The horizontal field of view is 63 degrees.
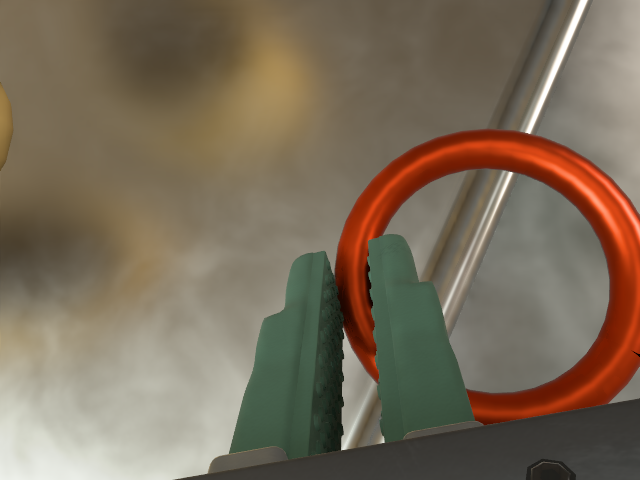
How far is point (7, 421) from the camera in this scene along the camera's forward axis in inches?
11.69

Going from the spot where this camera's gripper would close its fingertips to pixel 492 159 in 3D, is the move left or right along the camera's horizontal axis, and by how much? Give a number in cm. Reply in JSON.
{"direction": "right", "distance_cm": 4.0}

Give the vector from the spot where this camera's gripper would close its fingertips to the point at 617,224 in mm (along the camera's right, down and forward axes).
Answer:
(70, -14, -11)

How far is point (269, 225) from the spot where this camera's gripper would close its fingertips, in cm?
16.1

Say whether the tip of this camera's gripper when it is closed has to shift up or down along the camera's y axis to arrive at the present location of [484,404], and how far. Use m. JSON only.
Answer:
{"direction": "down", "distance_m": 0.033}

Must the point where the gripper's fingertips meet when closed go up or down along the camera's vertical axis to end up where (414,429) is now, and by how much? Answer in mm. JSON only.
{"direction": "down", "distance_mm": 19}

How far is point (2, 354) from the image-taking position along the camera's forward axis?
306 millimetres

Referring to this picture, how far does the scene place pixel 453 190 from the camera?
0.302 meters

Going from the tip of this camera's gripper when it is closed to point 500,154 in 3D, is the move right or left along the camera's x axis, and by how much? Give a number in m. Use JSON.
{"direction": "right", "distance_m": 0.042}

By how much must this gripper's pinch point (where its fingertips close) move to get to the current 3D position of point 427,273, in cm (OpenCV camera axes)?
(5.0, 0.9, 14.0)

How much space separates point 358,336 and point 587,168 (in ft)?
0.258

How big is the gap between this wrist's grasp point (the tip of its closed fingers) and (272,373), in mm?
55

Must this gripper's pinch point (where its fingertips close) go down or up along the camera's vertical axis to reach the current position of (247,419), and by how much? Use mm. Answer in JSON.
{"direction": "down", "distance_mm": 22}

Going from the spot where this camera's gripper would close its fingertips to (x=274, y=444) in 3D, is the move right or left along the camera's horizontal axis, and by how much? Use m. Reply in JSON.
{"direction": "left", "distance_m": 0.018}

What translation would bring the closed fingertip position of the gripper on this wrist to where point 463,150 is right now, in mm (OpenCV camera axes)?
(31, -36, 0)

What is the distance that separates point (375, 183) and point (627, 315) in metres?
0.075

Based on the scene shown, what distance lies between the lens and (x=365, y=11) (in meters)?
0.332

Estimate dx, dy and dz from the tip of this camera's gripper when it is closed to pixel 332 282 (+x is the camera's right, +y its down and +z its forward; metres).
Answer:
(-0.007, 0.002, -0.009)

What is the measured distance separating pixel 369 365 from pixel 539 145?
78 millimetres

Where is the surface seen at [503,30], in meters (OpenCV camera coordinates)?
(0.112, -0.128, 0.320)
